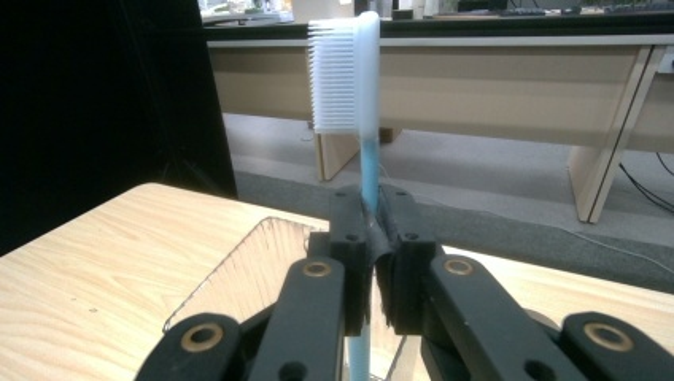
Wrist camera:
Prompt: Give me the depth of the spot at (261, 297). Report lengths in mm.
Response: 225 mm

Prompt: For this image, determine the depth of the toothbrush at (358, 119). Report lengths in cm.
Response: 8.9 cm

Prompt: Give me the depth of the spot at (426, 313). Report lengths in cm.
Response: 7.7 cm

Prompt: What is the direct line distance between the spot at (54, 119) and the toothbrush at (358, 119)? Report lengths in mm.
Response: 1360 mm

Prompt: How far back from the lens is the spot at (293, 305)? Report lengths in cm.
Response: 6.0 cm

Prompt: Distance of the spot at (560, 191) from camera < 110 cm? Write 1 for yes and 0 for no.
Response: 0

